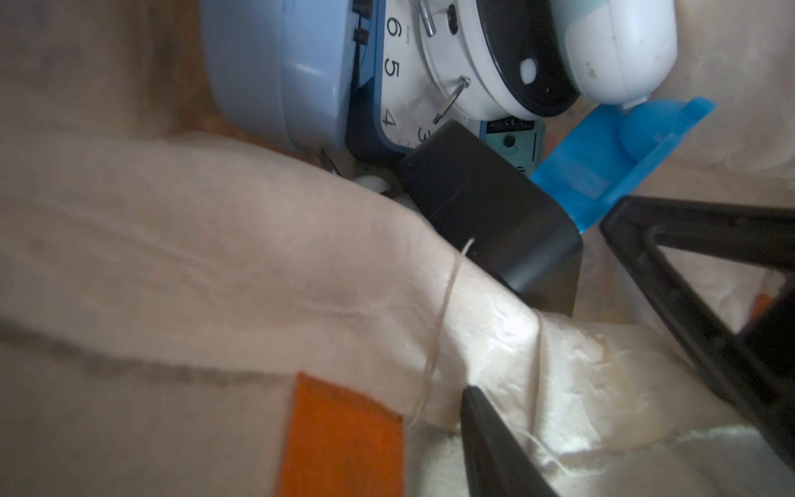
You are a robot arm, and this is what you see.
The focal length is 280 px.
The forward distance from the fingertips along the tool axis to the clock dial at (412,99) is 14.3cm.
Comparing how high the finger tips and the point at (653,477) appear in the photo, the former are higher.
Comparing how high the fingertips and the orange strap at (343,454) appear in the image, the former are higher.
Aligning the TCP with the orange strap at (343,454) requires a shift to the left.
